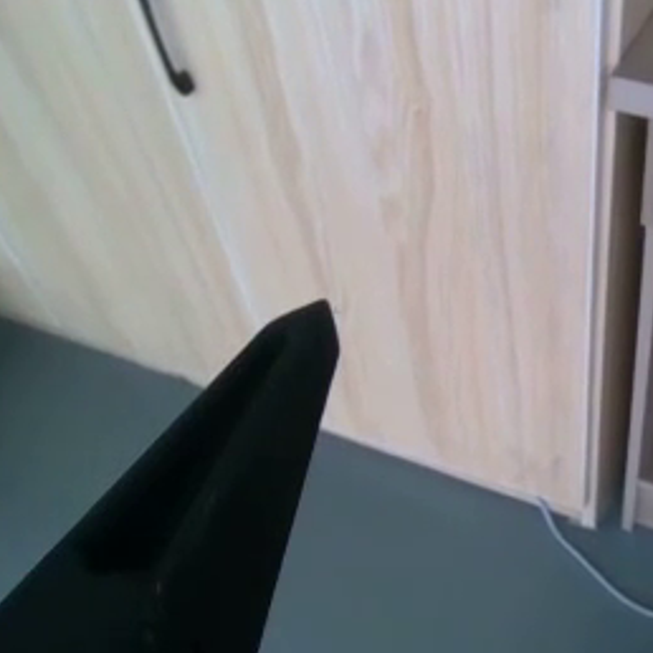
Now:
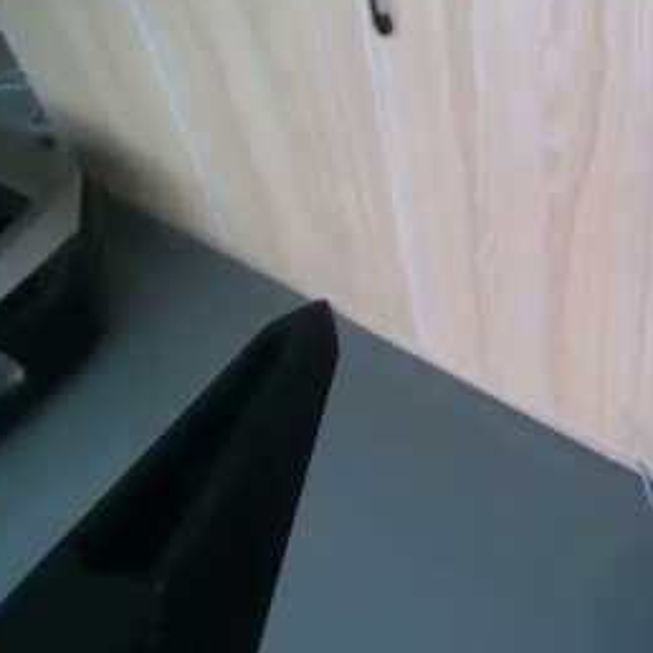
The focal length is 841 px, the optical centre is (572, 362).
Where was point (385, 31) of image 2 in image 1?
[186, 89]
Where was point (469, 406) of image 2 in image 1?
[350, 462]
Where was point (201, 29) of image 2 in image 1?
out of view
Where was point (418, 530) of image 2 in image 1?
[313, 606]
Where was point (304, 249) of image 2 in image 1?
[143, 323]
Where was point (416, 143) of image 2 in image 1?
[243, 202]
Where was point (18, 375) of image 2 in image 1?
out of view
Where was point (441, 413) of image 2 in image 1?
[322, 475]
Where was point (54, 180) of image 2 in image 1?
out of view
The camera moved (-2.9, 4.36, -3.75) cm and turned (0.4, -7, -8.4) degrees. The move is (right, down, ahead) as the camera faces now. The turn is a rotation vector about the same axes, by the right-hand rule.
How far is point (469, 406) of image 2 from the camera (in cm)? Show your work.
Match in image 1: (350, 462)
Lens distortion: small
With the camera's turn undone = (350, 462) rotated by (-0.4, 7, 8.4) degrees = (444, 440)
Disparity in y = 440 - 406 = 34 px
Pixels from centre = 440 - 362 = 78 px
Depth = (focal length × move down - pixels from centre × move ahead) / disparity = (841 × 4.36 - 78 × (-3.75)) / 34 = (3666.76 - (-292.5)) / 34 = 3959.26 / 34 = 116.4 cm
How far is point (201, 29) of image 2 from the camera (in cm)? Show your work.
Match in image 1: out of view, so can't triangulate
Depth ≈ 95.0 cm
